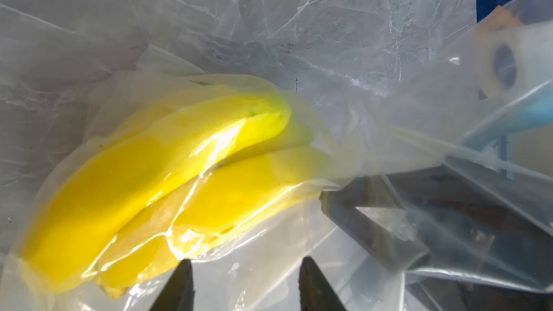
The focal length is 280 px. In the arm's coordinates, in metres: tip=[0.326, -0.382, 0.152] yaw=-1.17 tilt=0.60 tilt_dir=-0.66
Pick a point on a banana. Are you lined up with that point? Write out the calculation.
Banana: pixel (228, 200)
Going straight down, the gripper lands at: (199, 211)
Offset right in the picture ≈ 0.015 m
Offset up in the picture ≈ 0.001 m
Picture right, in the arm's axes = (cos(yaw), sin(yaw)) = (cos(-1.17), sin(-1.17)) = (0.390, -0.921)
Picture up, in the arm's axes = (-sin(yaw), cos(yaw)) = (0.921, 0.390)
Move = offset right × picture right + offset up × picture up = 0.015 × (0.390, -0.921) + 0.001 × (0.921, 0.390) = (0.007, -0.013) m
Target = tip + move = (0.326, -0.382) + (0.007, -0.013) = (0.333, -0.395) m
Length of the move = √(0.007² + (-0.013)²) = 0.015 m
Lined up (within 0.02 m)? 0.015 < 0.02, so yes
